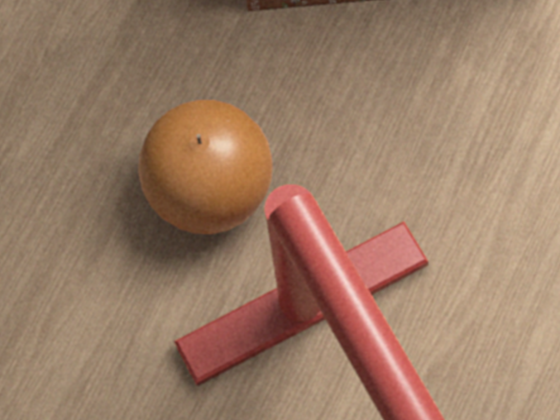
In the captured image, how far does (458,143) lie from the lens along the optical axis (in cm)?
113.9

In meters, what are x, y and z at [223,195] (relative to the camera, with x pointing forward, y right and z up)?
(1.065, -0.034, 0.009)

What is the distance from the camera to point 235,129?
3.519 feet

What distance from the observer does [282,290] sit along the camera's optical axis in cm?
104.4

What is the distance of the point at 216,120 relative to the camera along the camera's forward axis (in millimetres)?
1072

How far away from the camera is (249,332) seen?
1.088 meters

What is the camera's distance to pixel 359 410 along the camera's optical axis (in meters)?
1.080

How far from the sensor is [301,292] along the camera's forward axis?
40.87 inches

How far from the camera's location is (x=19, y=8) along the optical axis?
1189 millimetres

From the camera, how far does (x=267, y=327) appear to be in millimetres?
1088
